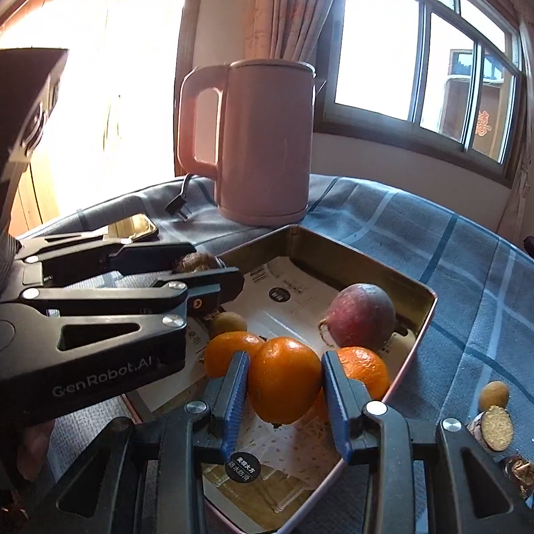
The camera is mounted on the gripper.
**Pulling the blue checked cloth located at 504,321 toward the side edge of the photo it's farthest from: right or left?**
left

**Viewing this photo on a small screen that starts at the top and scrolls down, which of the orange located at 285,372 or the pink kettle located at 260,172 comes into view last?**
the orange

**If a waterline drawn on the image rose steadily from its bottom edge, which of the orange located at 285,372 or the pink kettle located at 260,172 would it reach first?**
the orange

